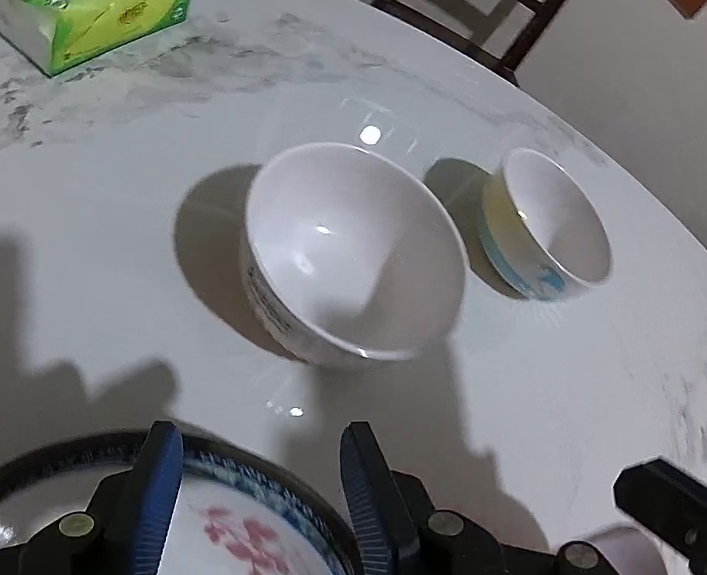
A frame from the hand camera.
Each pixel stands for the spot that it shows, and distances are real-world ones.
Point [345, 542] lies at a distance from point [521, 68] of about 121.1 cm.
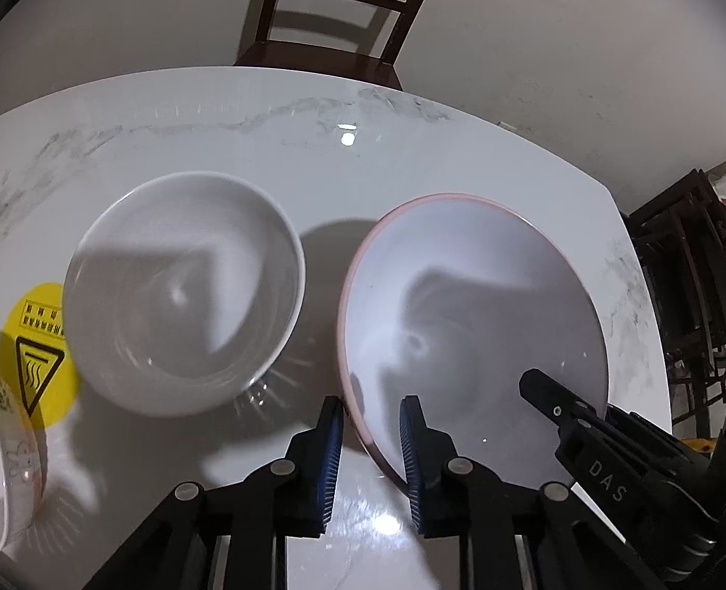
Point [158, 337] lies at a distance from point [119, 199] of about 8.2 cm.
